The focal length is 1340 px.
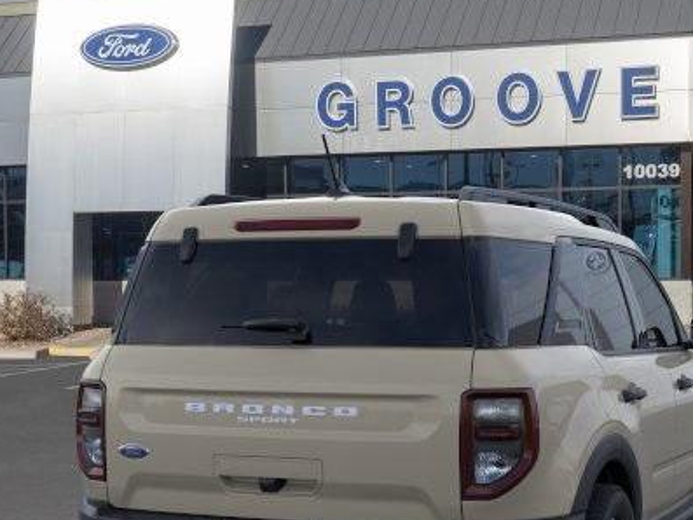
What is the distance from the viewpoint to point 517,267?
4773 millimetres

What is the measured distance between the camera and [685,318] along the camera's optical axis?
26323mm

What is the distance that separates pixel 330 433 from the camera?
4436 mm

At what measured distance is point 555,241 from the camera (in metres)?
5.19

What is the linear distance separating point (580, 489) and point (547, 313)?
65 centimetres

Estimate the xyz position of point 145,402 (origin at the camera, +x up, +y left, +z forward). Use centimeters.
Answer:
(-50, 71, 474)

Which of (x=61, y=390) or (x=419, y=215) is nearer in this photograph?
(x=419, y=215)

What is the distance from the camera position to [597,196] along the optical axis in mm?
26970

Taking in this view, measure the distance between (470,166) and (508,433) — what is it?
2384 cm

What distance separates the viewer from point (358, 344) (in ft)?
14.9

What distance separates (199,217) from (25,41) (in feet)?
91.2

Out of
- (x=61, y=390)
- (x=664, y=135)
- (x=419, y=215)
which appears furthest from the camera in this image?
(x=664, y=135)

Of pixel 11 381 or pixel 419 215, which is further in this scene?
pixel 11 381

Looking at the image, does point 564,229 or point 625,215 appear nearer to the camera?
point 564,229

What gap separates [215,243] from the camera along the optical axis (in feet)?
16.2

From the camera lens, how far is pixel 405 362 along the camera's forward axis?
174 inches

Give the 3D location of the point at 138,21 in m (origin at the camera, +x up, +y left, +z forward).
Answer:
(5.10, 4.44, 28.99)

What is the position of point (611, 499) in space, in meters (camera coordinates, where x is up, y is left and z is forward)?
(-0.87, -0.96, 4.80)

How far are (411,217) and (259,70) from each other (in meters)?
24.7

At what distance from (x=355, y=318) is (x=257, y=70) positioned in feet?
81.3

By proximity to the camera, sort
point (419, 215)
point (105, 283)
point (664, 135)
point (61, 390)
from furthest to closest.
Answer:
1. point (105, 283)
2. point (664, 135)
3. point (61, 390)
4. point (419, 215)

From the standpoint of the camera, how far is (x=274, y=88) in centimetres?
2877

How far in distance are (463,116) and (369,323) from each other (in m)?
23.1
